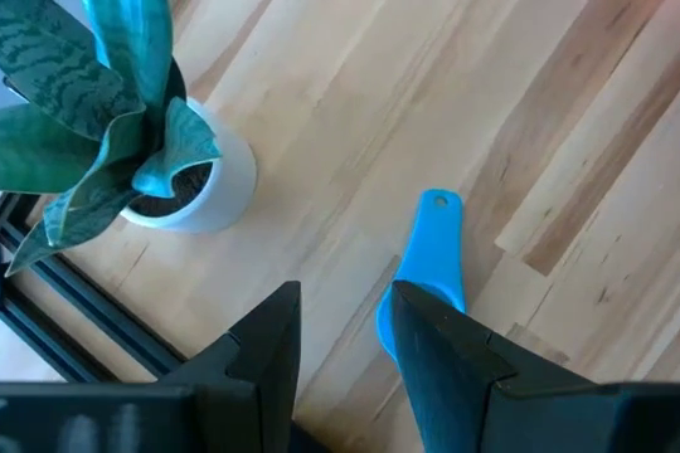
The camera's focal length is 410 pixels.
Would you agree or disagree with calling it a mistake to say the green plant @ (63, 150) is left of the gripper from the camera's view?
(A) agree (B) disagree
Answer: (B) disagree
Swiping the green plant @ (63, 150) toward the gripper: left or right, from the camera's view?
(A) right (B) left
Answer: (A) right
